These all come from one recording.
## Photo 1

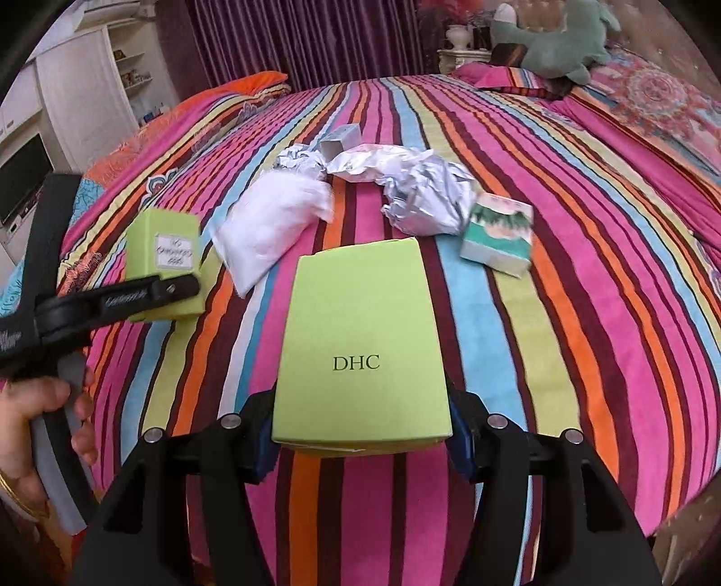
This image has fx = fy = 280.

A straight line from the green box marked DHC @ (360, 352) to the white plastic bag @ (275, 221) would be one hundred seventy-two millimetres long.
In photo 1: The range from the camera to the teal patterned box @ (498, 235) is one hundred eighty-three millimetres.
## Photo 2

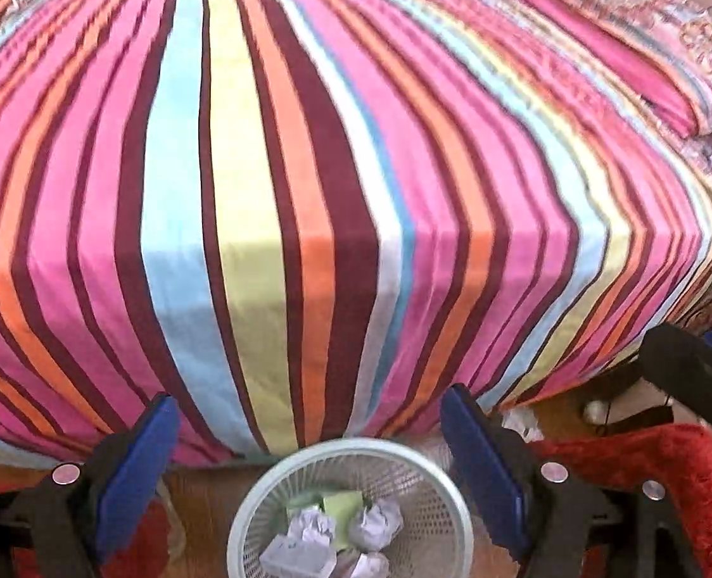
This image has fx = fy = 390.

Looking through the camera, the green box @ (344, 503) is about four hundred eighty millimetres away.
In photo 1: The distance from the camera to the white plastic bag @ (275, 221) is two hundred twenty-one millimetres.
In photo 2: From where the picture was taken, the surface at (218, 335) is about two hundred three millimetres away.
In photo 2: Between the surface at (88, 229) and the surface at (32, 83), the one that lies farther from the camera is the surface at (32, 83).
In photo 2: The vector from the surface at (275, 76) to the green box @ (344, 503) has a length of five hundred nine millimetres.
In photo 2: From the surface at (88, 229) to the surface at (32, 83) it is two hundred eight millimetres.
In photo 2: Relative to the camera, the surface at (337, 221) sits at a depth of one hundred ninety-four millimetres.
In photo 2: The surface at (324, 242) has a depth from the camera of one hundred ninety millimetres.
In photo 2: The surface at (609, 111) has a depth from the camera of three hundred seventy-four millimetres.
